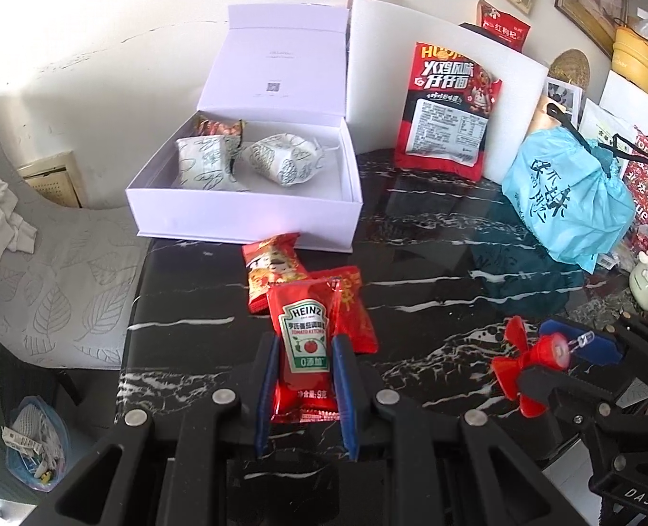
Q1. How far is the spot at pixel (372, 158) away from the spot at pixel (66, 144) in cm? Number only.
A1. 82.0

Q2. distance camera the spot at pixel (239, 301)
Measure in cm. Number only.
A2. 23.3

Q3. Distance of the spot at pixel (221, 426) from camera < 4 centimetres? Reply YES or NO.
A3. NO

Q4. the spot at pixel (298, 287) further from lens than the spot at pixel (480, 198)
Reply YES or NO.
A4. NO

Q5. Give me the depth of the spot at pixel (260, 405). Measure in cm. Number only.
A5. 7.6

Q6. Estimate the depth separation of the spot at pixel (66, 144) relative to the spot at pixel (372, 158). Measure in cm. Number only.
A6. 10.0

